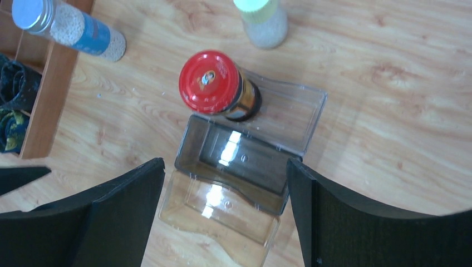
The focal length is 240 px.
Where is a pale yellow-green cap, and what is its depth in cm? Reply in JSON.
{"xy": [254, 13], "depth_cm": 27.0}
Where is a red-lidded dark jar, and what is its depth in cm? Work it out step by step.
Pixel: (217, 91)
Opposite edges: (197, 112), (239, 69)
Apparent span = √((239 − 197)² + (112 − 69)²) = 60 px
Actual span ≈ 6.1 cm
Depth = focal length × actual span ÷ apparent span = 240 × 6.1 ÷ 60 = 24.4 cm
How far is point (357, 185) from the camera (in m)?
0.327
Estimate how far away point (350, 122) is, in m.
0.331
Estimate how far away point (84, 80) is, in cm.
47.7
